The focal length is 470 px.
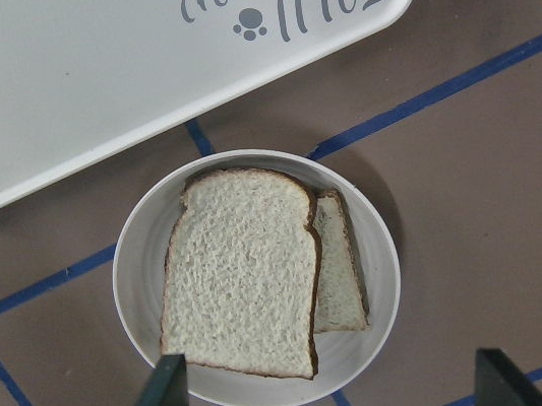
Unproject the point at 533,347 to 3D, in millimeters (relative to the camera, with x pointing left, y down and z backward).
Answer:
(-204, 113, -358)

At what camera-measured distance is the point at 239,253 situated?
0.314 m

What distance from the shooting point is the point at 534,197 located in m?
0.322

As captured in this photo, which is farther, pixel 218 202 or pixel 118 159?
pixel 118 159

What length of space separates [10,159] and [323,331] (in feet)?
0.834

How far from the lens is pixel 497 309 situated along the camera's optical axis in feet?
1.149

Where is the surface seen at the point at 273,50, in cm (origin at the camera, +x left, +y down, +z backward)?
(-0.1, -10.0, -30.4)

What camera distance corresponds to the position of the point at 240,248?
313mm

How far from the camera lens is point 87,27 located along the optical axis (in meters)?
0.309

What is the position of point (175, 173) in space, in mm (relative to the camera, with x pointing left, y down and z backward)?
(62, -20, -308)

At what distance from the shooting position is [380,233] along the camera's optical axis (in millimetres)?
316

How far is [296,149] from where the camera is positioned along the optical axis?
32.6 cm

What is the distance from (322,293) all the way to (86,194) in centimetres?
18.4

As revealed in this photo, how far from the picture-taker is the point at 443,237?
1.103ft

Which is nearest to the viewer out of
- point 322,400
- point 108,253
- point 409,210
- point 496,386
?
point 496,386

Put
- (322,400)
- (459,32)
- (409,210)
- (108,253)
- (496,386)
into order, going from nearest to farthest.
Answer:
(496,386) → (459,32) → (409,210) → (108,253) → (322,400)

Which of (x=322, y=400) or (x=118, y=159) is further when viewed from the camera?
(x=322, y=400)

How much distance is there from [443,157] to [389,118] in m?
0.047

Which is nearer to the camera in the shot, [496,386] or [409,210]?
[496,386]

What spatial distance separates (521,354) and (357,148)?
0.211 meters

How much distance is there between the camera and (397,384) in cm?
37.7

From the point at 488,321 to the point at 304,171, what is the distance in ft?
0.610

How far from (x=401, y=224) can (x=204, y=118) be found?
15.8 centimetres
